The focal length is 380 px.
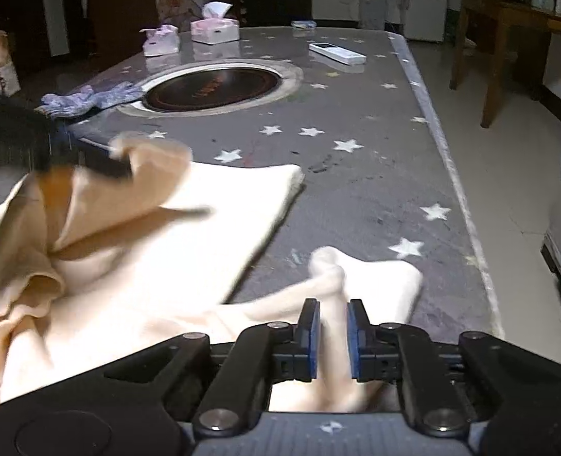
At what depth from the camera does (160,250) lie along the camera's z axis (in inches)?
10.63

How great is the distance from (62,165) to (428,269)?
0.782ft

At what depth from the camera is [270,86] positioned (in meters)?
0.580

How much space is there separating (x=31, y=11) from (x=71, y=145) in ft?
16.711

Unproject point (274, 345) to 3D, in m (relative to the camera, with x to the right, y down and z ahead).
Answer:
(-0.002, 0.030, 0.094)

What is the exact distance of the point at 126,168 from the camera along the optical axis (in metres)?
0.243

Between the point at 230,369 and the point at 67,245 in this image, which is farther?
the point at 67,245

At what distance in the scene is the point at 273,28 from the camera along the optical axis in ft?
3.390

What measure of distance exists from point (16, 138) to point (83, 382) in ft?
0.491

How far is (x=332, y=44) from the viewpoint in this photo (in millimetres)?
766

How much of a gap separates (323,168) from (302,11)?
4.910 m

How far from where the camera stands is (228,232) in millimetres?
281

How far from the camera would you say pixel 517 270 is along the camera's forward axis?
112.6 cm

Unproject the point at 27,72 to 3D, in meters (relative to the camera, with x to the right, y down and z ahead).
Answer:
(-3.168, -1.818, 3.628)

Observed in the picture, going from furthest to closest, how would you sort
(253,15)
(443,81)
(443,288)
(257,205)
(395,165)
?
1. (253,15)
2. (443,81)
3. (395,165)
4. (257,205)
5. (443,288)

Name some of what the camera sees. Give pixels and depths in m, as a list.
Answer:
- grey star-patterned table [372, 168]: 0.362 m
- white remote [336, 53]: 0.688 m
- bluish cloth [89, 99]: 0.552 m
- cream garment [161, 240]: 0.277 m
- round black hob [218, 91]: 0.586 m

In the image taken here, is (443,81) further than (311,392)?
Yes

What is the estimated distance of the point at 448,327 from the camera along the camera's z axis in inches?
8.30
